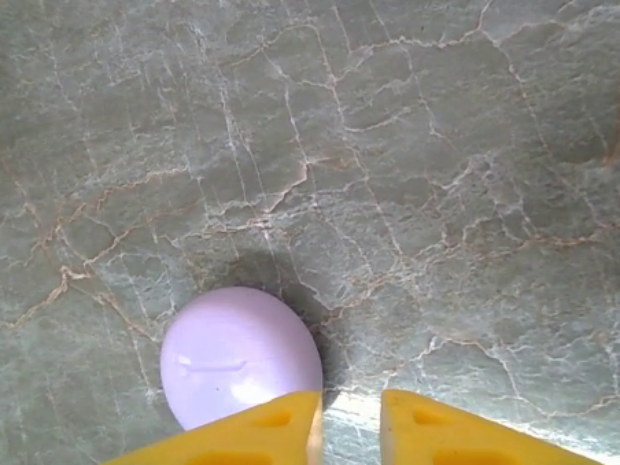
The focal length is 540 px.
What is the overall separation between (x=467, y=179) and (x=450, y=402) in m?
0.059

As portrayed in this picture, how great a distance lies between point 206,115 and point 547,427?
0.127 metres

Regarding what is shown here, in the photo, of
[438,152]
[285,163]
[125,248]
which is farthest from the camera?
[125,248]

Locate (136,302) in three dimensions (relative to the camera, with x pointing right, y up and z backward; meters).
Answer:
(-0.058, -0.024, -0.187)

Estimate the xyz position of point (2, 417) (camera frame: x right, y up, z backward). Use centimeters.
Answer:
(-12.6, -7.6, -23.1)

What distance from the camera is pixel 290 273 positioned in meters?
0.158

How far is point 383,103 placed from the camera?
5.41 inches

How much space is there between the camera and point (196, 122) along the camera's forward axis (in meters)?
0.165

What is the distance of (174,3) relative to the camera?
162 millimetres

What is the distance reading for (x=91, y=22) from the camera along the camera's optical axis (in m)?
0.178

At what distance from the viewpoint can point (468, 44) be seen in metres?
0.125

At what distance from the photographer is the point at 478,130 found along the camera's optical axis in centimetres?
12.8

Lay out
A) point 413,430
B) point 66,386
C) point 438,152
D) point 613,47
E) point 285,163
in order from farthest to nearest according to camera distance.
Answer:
1. point 66,386
2. point 285,163
3. point 438,152
4. point 613,47
5. point 413,430

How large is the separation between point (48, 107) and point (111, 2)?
0.046 m

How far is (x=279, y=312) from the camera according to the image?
0.146 meters

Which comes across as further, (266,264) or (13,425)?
(13,425)

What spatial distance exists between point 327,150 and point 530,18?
0.198ft

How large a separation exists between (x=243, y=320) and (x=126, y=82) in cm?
8.8

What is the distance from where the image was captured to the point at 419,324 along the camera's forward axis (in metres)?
0.142

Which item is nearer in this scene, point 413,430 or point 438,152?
point 413,430

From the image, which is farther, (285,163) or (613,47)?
(285,163)

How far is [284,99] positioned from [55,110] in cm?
9.2

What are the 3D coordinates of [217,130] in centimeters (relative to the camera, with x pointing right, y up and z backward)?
(-2.8, 3.0, -16.2)
